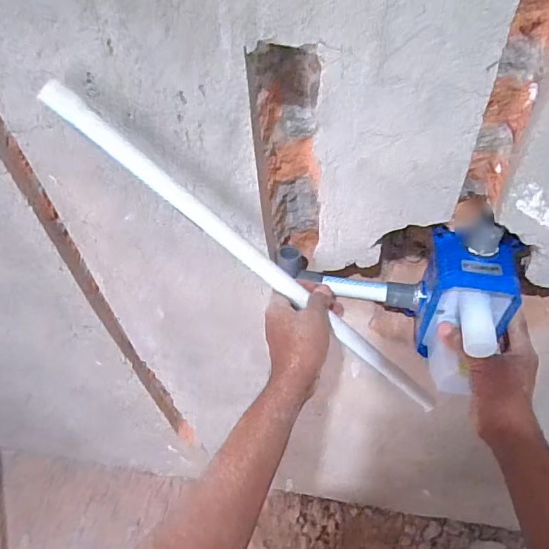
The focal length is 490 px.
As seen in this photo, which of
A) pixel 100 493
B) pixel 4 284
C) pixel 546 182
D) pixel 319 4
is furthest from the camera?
pixel 100 493

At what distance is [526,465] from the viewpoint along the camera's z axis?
16.76 inches

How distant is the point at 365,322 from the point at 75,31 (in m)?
0.45

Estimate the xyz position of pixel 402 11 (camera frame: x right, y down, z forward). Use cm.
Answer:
(8.6, -17.7, 32.8)

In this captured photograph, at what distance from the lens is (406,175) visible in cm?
43.5

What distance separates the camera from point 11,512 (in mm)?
1472

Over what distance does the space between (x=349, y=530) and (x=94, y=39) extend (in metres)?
1.32

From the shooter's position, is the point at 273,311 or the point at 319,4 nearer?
the point at 319,4

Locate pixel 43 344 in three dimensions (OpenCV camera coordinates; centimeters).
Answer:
(-41.7, 12.7, 87.9)

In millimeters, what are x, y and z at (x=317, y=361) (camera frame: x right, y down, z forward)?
(42, 84, 470)

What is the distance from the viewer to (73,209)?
0.56 metres

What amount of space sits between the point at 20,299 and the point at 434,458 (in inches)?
34.28

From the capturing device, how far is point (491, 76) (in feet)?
1.16

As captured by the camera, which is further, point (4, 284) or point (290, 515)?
point (290, 515)

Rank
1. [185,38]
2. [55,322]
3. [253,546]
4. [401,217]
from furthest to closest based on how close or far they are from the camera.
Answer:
[253,546], [55,322], [401,217], [185,38]

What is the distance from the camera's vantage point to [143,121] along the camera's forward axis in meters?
0.44

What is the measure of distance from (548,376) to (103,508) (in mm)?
1312

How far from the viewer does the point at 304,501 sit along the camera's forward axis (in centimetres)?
135.8

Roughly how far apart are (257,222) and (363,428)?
547 mm

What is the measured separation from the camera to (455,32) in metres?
0.33

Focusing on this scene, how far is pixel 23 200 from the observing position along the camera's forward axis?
559 mm

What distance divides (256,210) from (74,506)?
1341mm
